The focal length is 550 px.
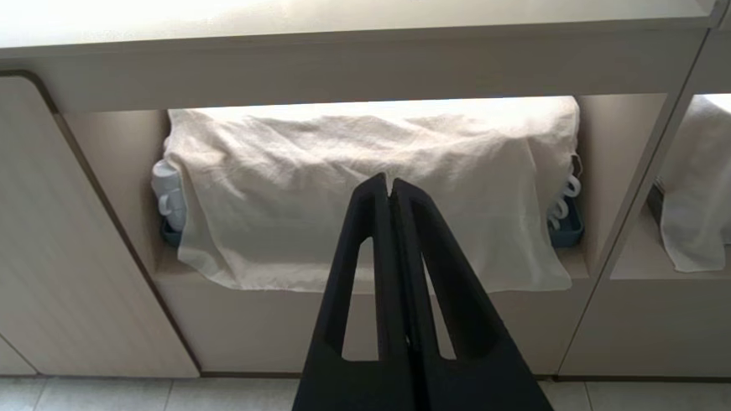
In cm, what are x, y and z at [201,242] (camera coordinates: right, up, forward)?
(-31.4, -7.1, 102.6)

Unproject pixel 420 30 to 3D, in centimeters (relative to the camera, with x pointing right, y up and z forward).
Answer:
(6.1, 20.2, 64.1)

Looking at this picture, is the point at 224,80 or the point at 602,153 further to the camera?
the point at 602,153

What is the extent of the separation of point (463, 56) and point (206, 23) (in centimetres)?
31.8

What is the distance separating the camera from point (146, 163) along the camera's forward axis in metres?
0.977

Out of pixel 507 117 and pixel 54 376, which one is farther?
pixel 54 376

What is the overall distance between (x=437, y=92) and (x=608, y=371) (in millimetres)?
873

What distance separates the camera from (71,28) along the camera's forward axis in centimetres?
68.9

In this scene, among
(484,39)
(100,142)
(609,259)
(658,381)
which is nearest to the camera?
(484,39)

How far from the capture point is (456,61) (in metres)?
0.668

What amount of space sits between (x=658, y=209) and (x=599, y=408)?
47.7 centimetres

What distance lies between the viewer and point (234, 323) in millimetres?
1125

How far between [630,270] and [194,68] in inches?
32.08

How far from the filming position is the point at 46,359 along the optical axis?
1.239 meters

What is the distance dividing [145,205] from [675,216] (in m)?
0.963

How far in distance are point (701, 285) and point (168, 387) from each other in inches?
45.50

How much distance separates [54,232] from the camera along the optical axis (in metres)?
0.907

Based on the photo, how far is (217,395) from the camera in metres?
1.278

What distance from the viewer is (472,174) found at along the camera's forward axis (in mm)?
946

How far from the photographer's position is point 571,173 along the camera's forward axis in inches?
37.94

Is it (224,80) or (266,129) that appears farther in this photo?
(266,129)

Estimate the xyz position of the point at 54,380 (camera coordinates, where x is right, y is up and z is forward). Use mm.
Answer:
(-779, -438, 1321)

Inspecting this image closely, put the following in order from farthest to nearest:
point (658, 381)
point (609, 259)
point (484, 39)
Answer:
point (658, 381) → point (609, 259) → point (484, 39)
